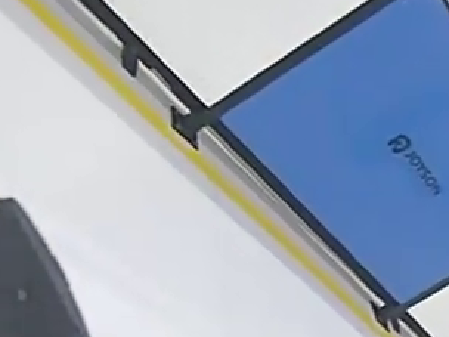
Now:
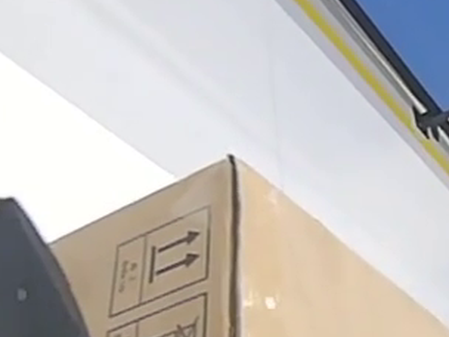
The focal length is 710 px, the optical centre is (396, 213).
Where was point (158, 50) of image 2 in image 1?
[112, 267]
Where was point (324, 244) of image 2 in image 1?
out of view
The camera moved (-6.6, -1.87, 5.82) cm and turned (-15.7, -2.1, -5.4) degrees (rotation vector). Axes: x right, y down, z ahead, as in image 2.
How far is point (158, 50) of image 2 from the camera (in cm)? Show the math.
In image 1: (112, 267)
Lens distortion: too large to triangulate
Estimated depth ≈ 172.9 cm
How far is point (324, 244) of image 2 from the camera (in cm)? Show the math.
In image 1: out of view, so can't triangulate
Estimated depth ≈ 32.2 cm
